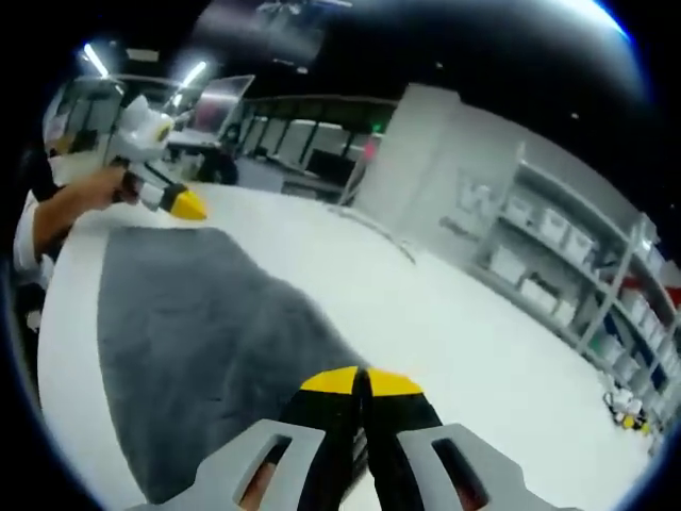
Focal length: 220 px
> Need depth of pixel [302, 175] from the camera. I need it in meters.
2.318
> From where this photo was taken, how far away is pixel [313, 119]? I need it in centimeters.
386.9
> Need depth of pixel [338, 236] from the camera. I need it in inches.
23.6
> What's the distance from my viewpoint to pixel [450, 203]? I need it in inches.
97.0
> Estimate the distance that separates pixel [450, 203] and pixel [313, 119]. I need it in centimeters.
330.5
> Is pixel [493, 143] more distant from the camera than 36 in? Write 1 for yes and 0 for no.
1
